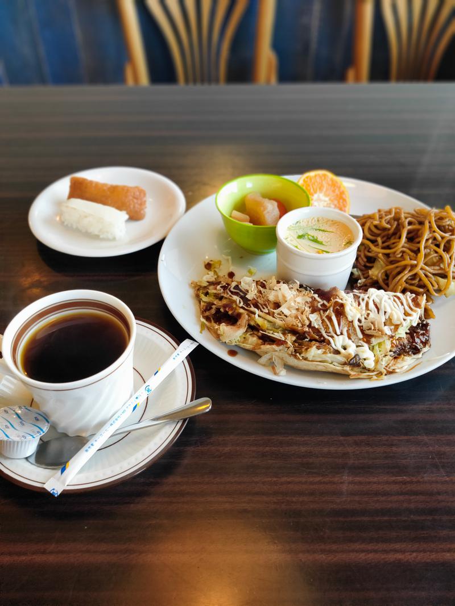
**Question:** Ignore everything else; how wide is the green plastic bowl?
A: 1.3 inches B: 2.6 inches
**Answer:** B

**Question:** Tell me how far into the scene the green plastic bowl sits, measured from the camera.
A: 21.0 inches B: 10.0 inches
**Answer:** A

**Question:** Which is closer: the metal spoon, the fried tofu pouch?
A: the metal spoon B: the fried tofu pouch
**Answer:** A

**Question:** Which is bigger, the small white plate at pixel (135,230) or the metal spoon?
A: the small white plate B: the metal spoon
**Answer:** A

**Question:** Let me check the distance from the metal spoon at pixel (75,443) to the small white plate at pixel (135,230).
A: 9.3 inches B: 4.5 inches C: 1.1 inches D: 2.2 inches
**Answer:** A

